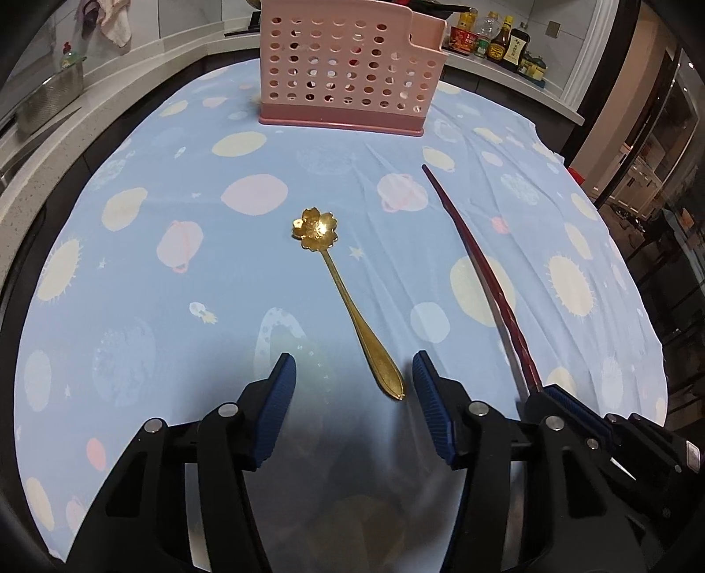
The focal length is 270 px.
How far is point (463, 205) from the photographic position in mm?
206

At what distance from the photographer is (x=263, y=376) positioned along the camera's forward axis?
119 millimetres

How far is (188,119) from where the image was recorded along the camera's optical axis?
0.239 meters

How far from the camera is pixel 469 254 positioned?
177 mm

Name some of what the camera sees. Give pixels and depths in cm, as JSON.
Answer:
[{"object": "gold spoon", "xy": [347, 303], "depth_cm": 14.5}, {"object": "holder", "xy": [347, 74], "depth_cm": 20.3}, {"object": "chopstick", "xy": [486, 273], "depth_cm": 16.9}, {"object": "blue patterned cloth", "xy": [176, 282], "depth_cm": 13.6}]

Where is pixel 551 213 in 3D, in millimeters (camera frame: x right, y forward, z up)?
(219, 234, 80)

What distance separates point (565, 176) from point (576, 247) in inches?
8.09

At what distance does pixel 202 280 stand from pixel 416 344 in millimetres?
124

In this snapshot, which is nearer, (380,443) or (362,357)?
(380,443)

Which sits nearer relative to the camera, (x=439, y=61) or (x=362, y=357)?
(x=362, y=357)

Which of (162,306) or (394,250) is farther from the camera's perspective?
(394,250)

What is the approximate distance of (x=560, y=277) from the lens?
185 mm

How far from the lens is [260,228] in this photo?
164 mm

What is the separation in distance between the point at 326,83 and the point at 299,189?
128 millimetres

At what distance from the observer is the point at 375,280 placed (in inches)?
6.10

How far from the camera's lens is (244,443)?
6.4 cm

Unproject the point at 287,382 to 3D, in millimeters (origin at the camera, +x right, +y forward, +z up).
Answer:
(-27, 106, -40)

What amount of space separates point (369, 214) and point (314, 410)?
0.129 m
